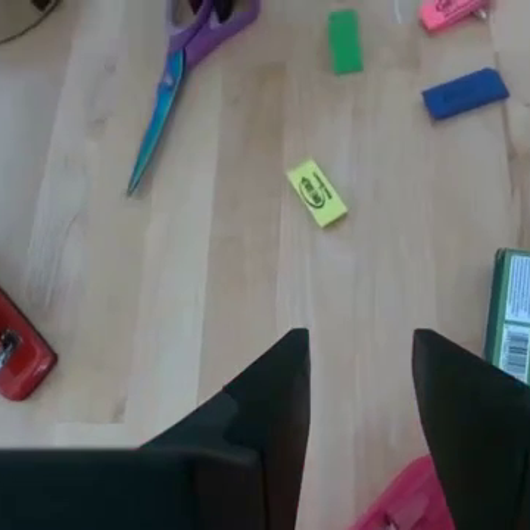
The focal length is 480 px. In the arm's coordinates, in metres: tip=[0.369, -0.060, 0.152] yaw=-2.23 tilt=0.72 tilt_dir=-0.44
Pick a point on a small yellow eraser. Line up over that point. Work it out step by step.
Small yellow eraser: pixel (318, 193)
Where the gripper would land: (395, 406)
Offset right in the image ≈ -0.040 m
Offset up in the image ≈ 0.126 m
Image right, in the arm's axes = (cos(yaw), sin(yaw)) = (cos(-2.23), sin(-2.23)) = (-0.612, -0.790)
Image up, in the arm's axes = (-sin(yaw), cos(yaw)) = (0.790, -0.612)
Move = offset right × image right + offset up × image up = -0.040 × (-0.612, -0.790) + 0.126 × (0.790, -0.612) = (0.124, -0.046) m
Target = tip + move = (0.369, -0.060) + (0.124, -0.046) = (0.493, -0.106) m
Distance to move = √(0.124² + (-0.046)²) = 0.132 m
Lined up before the move (within 0.02 m)? 0.132 ≥ 0.02, so no
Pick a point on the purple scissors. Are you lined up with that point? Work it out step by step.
Purple scissors: pixel (203, 31)
Where the gripper would land: (395, 406)
Offset right in the image ≈ -0.125 m
Offset up in the image ≈ 0.270 m
Image right, in the arm's axes = (cos(yaw), sin(yaw)) = (cos(-2.23), sin(-2.23)) = (-0.612, -0.790)
Image up, in the arm's axes = (-sin(yaw), cos(yaw)) = (0.790, -0.612)
Move = offset right × image right + offset up × image up = -0.125 × (-0.612, -0.790) + 0.270 × (0.790, -0.612) = (0.290, -0.066) m
Target = tip + move = (0.369, -0.060) + (0.290, -0.066) = (0.659, -0.126) m
Distance to move = √(0.290² + (-0.066)²) = 0.297 m
Lined up (within 0.02 m)? 0.297 ≥ 0.02, so no
